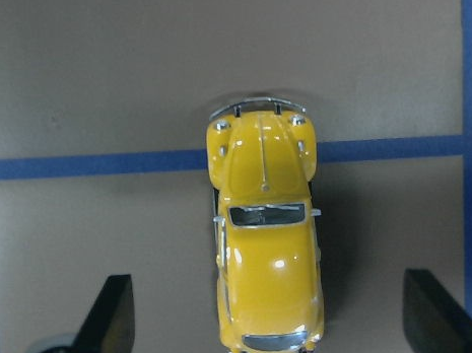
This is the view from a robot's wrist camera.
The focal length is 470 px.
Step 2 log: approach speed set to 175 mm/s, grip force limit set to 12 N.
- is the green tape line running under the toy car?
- There is a line running under the car, but it's blue, not green.
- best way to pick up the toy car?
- Grip it gently by both sides of the body and keep clear of the thin front bumper.
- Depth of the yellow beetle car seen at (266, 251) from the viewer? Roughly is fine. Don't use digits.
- one hundred eighty-eight millimetres
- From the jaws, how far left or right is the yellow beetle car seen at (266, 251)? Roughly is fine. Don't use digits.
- three millimetres to the right
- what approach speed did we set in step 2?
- 175 mm/s
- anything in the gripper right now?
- No, the fingers are open and not holding anything.
